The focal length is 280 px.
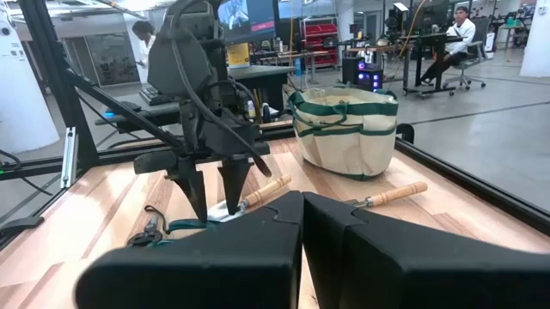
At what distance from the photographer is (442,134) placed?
3103mm

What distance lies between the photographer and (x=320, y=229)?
7.8cm

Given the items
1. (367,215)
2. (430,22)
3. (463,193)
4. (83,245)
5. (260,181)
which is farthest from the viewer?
(430,22)

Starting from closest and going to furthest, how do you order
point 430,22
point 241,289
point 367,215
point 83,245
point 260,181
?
point 241,289 < point 367,215 < point 83,245 < point 260,181 < point 430,22

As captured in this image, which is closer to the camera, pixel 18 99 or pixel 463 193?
pixel 463 193

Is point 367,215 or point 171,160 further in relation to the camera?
point 171,160

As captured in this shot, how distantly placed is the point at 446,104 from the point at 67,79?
4.609m

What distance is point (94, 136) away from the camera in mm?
733

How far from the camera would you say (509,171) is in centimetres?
223.7

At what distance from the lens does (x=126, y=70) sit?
4.356 m

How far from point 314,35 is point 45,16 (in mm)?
4483

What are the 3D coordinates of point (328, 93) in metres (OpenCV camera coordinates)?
(0.113, -0.132, 0.583)

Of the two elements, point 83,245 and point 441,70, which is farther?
point 441,70

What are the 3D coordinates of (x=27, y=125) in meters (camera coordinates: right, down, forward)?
(-3.008, -0.371, 3.362)

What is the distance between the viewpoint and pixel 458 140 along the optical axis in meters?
2.912

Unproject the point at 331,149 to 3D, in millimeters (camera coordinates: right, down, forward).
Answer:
(102, -12, 506)

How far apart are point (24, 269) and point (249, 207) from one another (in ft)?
1.022

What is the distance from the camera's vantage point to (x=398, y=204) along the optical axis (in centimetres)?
43.0

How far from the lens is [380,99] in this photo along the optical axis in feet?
1.675

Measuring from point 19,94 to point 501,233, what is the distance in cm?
449.7

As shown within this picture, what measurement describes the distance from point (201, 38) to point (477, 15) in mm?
5364

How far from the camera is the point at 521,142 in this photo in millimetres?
2726

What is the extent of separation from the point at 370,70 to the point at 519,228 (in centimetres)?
433.0
